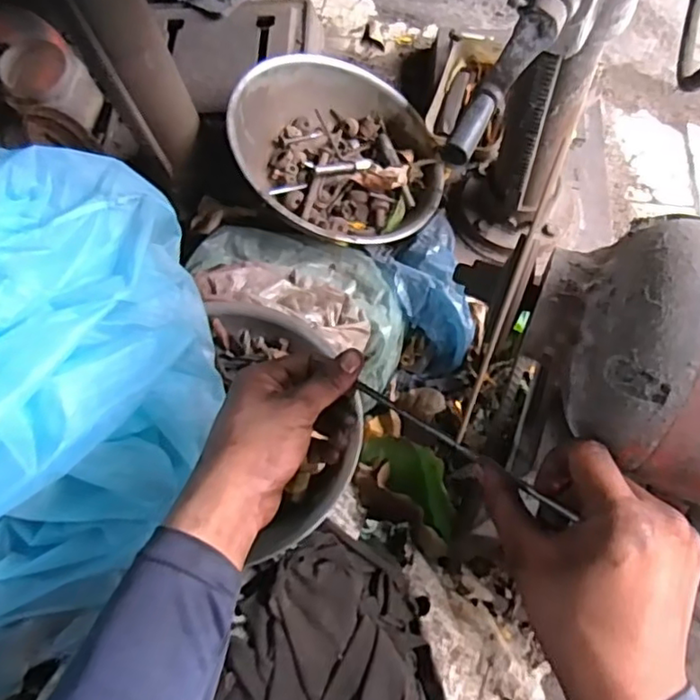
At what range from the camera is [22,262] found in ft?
1.417

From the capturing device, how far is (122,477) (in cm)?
44.2

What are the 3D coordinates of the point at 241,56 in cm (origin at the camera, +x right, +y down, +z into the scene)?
(-16.9, -46.5, 90.4)

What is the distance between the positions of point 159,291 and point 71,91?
49.0cm

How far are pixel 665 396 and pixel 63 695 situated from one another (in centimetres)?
31.4

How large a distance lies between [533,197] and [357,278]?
0.764 feet

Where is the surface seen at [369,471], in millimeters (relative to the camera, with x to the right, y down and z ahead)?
(24, 122, 646)

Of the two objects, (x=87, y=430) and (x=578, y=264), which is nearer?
(x=578, y=264)

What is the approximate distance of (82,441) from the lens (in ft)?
1.409

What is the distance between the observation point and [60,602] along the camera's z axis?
43.3cm

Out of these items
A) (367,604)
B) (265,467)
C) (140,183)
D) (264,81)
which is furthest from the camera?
(264,81)

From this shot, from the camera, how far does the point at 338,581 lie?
0.592m

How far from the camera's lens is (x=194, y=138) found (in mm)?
720

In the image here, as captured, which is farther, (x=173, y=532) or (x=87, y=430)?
(x=87, y=430)

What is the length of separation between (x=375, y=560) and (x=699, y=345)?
424 millimetres

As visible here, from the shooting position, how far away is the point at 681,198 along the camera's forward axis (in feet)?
2.633

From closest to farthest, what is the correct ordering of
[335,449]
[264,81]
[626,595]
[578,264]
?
[626,595] → [578,264] → [335,449] → [264,81]

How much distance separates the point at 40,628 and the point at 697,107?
3.421 ft

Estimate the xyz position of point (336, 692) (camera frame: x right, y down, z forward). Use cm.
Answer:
(-0.7, 29.1, 56.6)

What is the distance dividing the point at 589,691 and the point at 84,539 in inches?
12.86

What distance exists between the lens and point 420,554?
627mm

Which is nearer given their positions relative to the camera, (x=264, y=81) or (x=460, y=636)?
(x=460, y=636)

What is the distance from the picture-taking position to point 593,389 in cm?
30.2
